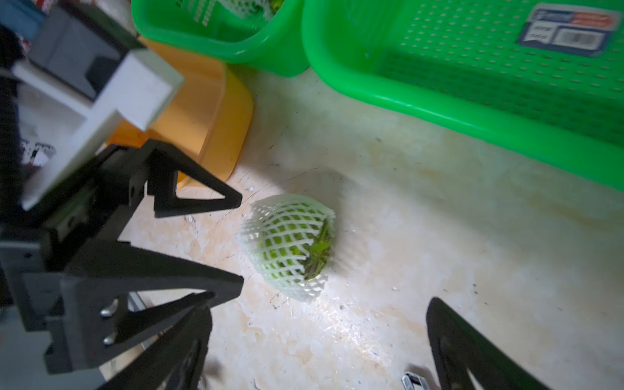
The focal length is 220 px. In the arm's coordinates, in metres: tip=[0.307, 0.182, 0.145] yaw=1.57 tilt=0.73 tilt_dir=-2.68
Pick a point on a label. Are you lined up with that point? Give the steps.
Label: pixel (568, 29)
Where the gripper would land if lowered straight down: (365, 270)
Offset right in the picture ≈ 0.169 m
Offset up in the picture ≈ 0.186 m
Picture right, in the arm's axes = (cos(yaw), sin(yaw)) = (cos(1.57), sin(1.57)) = (0.001, 1.000)
Picture up, in the arm's axes = (-sin(yaw), cos(yaw)) = (-1.000, 0.001)
Move = offset right · picture right + offset up · picture up = 0.169 · (0.001, 1.000) + 0.186 · (-1.000, 0.001) = (-0.186, 0.169) m
Goal = tip + move = (0.307, 0.182) + (-0.186, 0.169) = (0.121, 0.351) m
Distance to move = √((-0.186)² + 0.169²) = 0.251 m
Lined up (within 0.02 m)? 0.251 ≥ 0.02, so no
